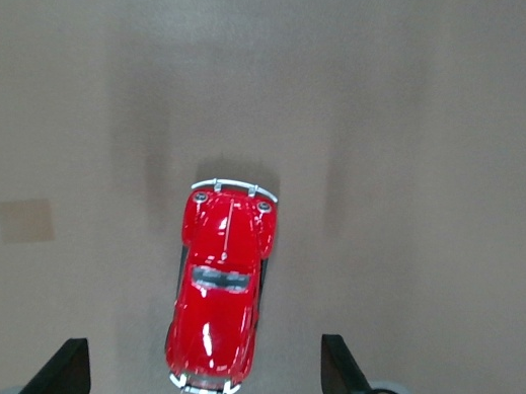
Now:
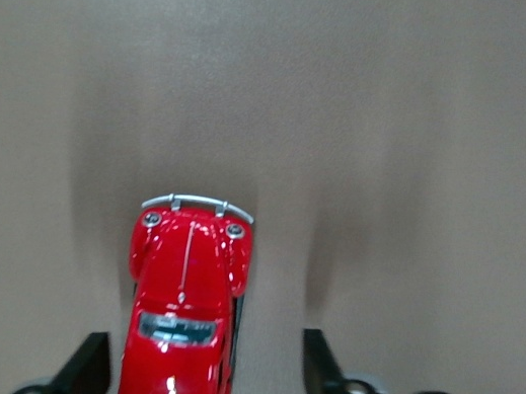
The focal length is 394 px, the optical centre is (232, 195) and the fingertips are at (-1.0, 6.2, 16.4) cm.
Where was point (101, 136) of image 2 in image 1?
[150, 132]
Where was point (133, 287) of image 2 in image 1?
[181, 248]
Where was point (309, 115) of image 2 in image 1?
[322, 119]
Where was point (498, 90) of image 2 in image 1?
[469, 101]
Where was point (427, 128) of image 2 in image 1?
[413, 130]
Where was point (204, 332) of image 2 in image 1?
[241, 283]
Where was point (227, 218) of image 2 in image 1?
[257, 197]
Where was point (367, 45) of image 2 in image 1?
[368, 65]
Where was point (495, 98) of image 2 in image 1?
[467, 108]
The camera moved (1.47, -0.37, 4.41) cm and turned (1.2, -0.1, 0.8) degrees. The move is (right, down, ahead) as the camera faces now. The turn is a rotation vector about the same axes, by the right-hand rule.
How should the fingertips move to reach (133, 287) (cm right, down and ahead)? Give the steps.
In image 1: (181, 248)
Lens distortion: small
Without the rotation = (181, 248) rotated by (-1.2, 0.1, -0.8) degrees = (182, 257)
Disparity in x = 182 − 133 = 49 px
Pixels from centre = 182 − 232 = -50 px
Depth = (focal length × move right − pixels from centre × move ahead) / disparity = (394 × 1.47 − (-50) × 4.41) / 49 = (579.18 − (-220.5)) / 49 = 799.68 / 49 = 16.3 cm
Right of the camera = (x − centre x) × depth / focal length = (133 − 232) × 16.3 / 394 = -4.1 cm
Down from the camera = (y − centre y) × depth / focal length = (287 − 195) × 16.3 / 394 = 3.8 cm
Offset = (right, down, depth) − fingertips = (-4.1, 3.8, 16.3) − (-1.0, 6.2, 16.4) = (-3.1, -2.4, -0.1) cm
Between the fingers? no
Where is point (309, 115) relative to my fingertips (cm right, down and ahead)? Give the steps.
In image 1: (322, 119)
Lens distortion: small, but there's too little parallax to triangulate reliably
Depth by eye ≈ 15.2 cm
Right of the camera = (x − centre x) × depth / focal length = (309 − 232) × 15.2 / 394 = 3.0 cm
Down from the camera = (y − centre y) × depth / focal length = (115 − 195) × 15.2 / 394 = -3.1 cm
Offset = (right, down, depth) − fingertips = (3.0, -3.1, 15.2) − (-1.0, 6.2, 16.4) = (4.0, -9.3, -1.2) cm
Between the fingers? no
